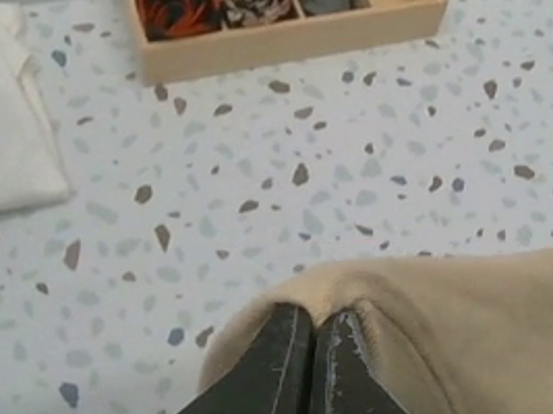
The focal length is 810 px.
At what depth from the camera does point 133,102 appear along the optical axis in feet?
2.515

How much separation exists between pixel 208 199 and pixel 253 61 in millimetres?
157

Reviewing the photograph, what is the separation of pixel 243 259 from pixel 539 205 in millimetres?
285

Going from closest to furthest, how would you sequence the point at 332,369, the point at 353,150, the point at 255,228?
the point at 332,369 < the point at 255,228 < the point at 353,150

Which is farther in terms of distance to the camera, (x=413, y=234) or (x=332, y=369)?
(x=413, y=234)

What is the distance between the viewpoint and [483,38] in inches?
33.33

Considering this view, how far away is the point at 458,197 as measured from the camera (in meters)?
0.743

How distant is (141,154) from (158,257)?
10.5 centimetres

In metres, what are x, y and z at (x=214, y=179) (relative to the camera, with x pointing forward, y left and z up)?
(0.733, 0.054, 0.025)

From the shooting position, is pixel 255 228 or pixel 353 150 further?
pixel 353 150

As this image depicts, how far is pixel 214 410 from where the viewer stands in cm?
9.4

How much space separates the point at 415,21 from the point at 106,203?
0.356 m

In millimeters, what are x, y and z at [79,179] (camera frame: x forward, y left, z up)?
(722, 169, 25)

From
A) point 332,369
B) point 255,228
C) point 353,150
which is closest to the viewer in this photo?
point 332,369

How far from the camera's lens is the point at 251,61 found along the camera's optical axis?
2.592ft

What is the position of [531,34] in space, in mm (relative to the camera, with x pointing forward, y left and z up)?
(856, -279, 189)

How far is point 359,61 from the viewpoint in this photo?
0.816 m

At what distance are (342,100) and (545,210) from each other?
0.729 feet

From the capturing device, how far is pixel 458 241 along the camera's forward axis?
72.0 centimetres

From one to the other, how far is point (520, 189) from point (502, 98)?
10.9 cm

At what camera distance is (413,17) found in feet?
2.641

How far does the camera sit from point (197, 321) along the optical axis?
664 millimetres
